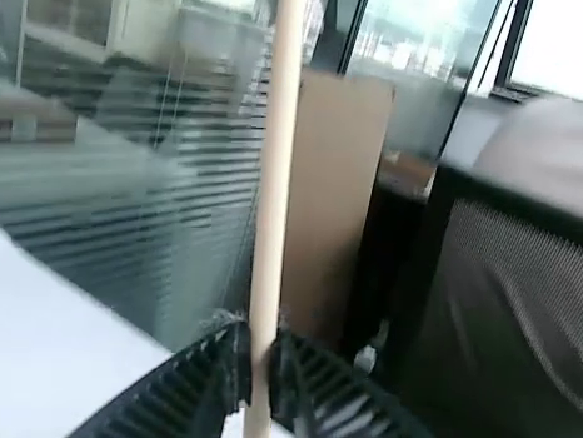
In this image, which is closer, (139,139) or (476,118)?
(139,139)

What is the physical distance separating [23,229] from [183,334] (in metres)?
0.488

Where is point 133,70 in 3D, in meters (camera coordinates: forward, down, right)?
(0.866, -0.224, -0.240)

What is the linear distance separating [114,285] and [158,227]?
0.130 metres

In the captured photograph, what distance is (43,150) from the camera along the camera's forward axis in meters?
0.786

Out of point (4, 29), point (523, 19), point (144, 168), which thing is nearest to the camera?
point (4, 29)

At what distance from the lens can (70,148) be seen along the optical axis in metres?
0.821

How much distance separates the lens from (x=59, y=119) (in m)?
0.792

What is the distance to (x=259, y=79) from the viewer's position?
3.653ft

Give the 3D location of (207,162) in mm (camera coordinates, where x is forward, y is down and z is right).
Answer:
(1074, -108, -160)

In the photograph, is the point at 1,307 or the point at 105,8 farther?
the point at 105,8

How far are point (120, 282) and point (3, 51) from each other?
0.435 meters

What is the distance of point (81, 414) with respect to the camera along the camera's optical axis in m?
0.427

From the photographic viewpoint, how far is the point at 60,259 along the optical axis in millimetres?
863

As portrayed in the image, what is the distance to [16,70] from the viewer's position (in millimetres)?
718

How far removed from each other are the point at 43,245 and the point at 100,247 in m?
0.109

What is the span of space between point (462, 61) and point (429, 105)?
236 millimetres

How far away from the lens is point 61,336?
50.9 cm

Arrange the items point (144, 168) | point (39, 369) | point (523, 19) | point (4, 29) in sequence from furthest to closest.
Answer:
point (523, 19)
point (144, 168)
point (4, 29)
point (39, 369)

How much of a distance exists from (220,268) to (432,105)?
103.2 cm

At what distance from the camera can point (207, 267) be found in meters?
1.184

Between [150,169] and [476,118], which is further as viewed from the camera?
[476,118]

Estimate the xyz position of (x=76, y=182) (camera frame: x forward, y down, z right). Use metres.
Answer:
(0.847, -0.055, -0.322)
